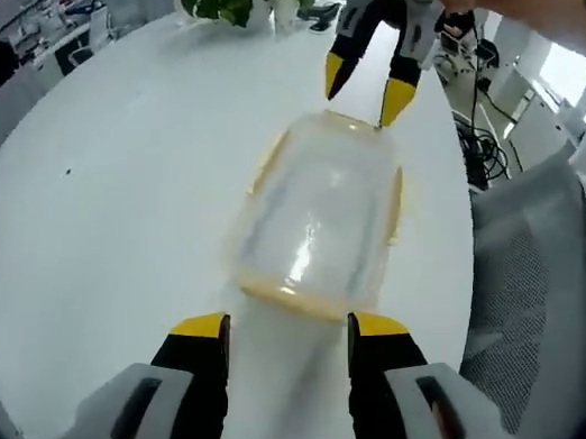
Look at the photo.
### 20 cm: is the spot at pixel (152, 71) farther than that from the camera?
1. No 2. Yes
2.

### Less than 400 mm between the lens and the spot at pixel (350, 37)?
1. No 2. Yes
2.

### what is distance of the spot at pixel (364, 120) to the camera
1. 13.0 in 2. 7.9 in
1.

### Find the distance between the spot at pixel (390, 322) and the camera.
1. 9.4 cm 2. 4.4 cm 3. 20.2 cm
1.

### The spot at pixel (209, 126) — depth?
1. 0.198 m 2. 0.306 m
2.

